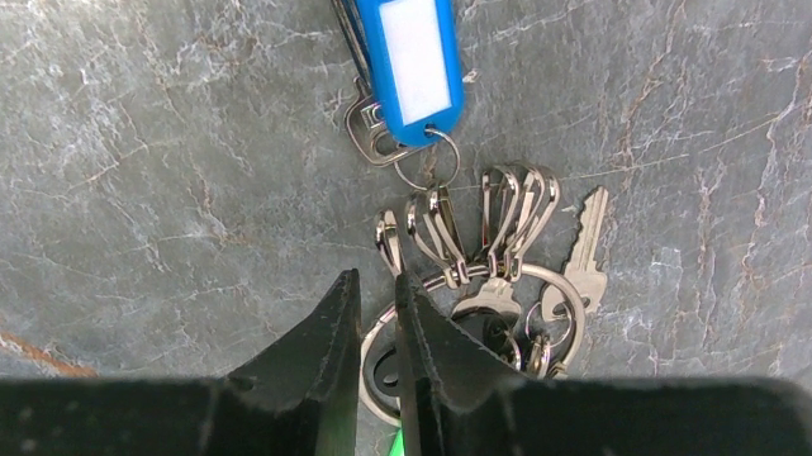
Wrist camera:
If the loose-looking silver key located at (588, 245) gets towed away from the middle of the image, which side goes last, right or left?
[1] left
[2] right
=> 1
To push the loose-looking silver key located at (588, 245) off the farther of the photo's left and right edges, which side of it do I poke, left or right?
[1] right
[2] left
=> 1
